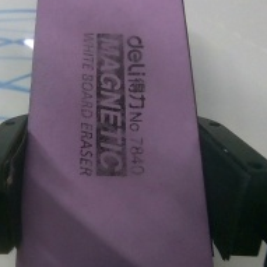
Query: distance the point at <140, 202> and the point at <92, 25>
In meters, please.
Result: Approximately 0.054 m
Query: how far is the point at <188, 131> from the point at <94, 245> in real life
In meters, please.
Result: Approximately 0.040 m
Query: is the camera less than 0.06 m away from the point at <92, 25>
Write 1 for yes and 0 for no.
Result: 0
